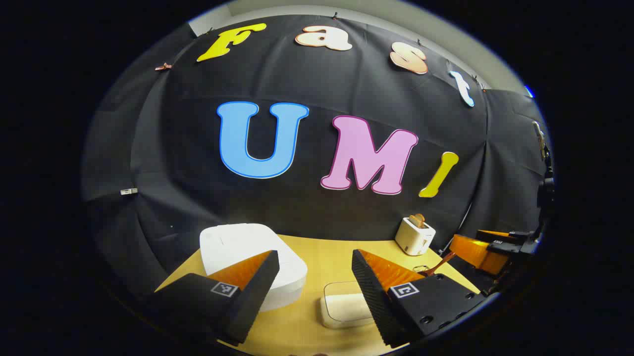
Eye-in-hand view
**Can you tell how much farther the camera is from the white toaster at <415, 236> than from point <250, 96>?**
127 mm

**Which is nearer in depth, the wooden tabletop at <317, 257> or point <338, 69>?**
Point <338, 69>

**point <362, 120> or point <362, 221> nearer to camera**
Point <362, 120>

